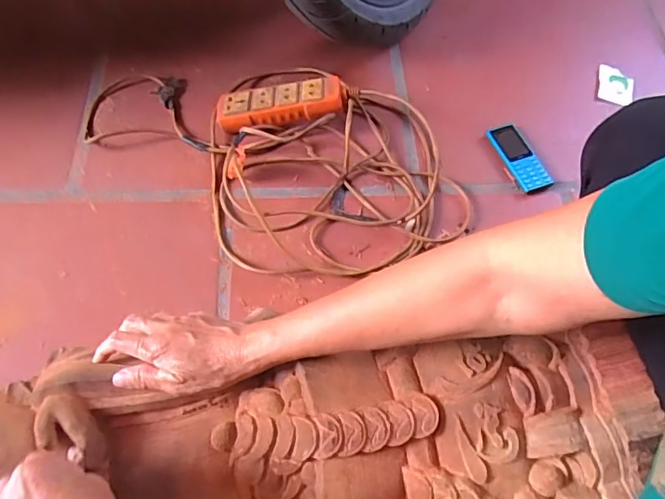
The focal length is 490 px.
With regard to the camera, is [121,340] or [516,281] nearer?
[516,281]

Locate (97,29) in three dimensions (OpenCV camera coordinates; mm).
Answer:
(-433, -406, 907)

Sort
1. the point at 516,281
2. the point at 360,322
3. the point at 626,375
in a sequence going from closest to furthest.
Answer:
the point at 516,281, the point at 360,322, the point at 626,375

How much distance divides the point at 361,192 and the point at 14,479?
55.5 centimetres

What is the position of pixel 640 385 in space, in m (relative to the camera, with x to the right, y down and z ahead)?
(0.256, 0.113, 0.410)

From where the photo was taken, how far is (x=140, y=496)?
16.78 inches

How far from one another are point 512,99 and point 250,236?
1.760 feet

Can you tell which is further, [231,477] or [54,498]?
[231,477]

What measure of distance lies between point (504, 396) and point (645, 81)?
80.4 centimetres

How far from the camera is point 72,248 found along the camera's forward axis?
0.69 m

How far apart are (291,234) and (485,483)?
42.6cm

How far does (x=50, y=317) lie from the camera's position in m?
0.64

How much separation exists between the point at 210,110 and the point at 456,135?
0.41 metres

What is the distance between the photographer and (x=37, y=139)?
779mm

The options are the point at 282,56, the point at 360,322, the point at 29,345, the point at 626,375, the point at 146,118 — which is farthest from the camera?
the point at 282,56

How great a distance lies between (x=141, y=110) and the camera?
79.9 centimetres

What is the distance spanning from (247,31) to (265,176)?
35.5 cm

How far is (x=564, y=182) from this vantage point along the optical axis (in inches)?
30.61

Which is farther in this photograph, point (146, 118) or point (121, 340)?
point (146, 118)

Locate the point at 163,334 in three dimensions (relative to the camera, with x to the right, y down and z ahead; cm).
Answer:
(-15.1, 7.6, 44.1)

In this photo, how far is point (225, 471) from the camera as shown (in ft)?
1.44

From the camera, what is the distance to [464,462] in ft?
1.30

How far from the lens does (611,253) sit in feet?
0.83
